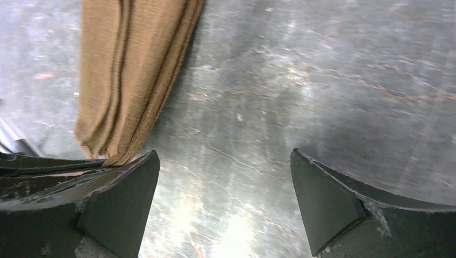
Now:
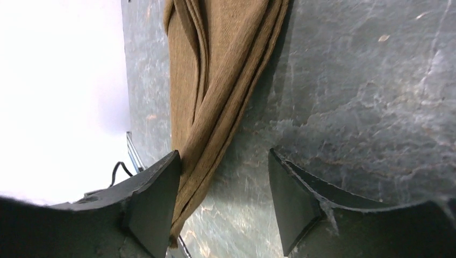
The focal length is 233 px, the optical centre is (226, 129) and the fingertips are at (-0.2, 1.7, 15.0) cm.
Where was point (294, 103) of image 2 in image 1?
[211, 52]
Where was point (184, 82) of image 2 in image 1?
[101, 28]
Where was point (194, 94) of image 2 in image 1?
[114, 40]
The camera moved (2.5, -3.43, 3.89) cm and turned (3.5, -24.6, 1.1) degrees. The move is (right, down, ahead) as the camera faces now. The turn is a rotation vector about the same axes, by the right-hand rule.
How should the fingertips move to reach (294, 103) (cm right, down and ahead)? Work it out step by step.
In image 1: (211, 52)
Lens distortion: small
Corrected for the turn = (211, 52) rotated by (-3.5, 24.6, -1.1) degrees = (313, 62)
Shift in y = 62 - 103 = -41 px
Pixels from centre = 62 - 129 = -67 px
Depth = (focal length * move down - pixels from centre * move ahead) / shift = (233 * (-3.43) - (-67) * 3.89) / (-41) = (-799.19 - (-260.63)) / (-41) = -538.56 / (-41) = 13.1 cm
Right of the camera = (x - centre x) * depth / focal length = (294 - 226) * 13.1 / 233 = 3.8 cm
Down from the camera = (y - centre y) * depth / focal length = (103 - 129) * 13.1 / 233 = -1.5 cm
Offset = (right, down, depth) - fingertips = (3.8, -1.5, 13.1) - (-0.2, 1.7, 15.0) = (4.0, -3.2, -1.9) cm
Would closing now pinch that exact spot? no
